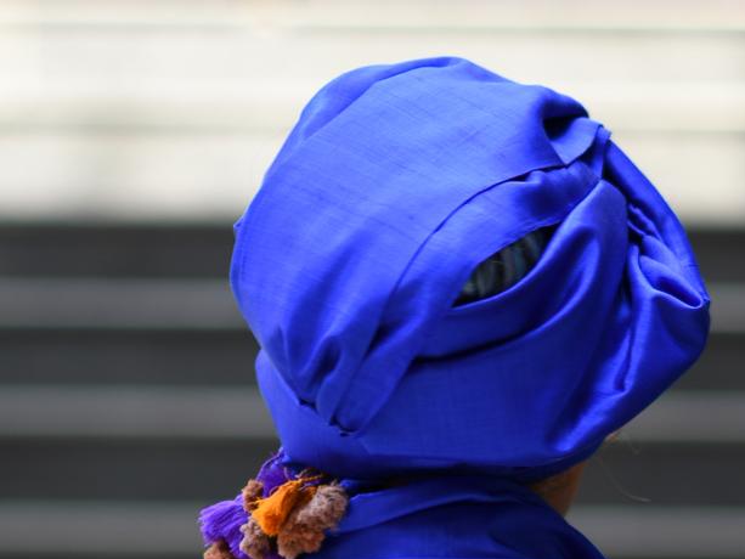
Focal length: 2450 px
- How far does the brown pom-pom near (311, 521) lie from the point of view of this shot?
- 1.213 m
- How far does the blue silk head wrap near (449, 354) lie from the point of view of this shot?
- 1.166 m
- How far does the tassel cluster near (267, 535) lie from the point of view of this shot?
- 1.238 m
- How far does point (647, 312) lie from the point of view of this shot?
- 1.186 m
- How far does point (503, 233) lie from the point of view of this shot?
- 1.154 m
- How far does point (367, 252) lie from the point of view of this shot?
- 1.158 m
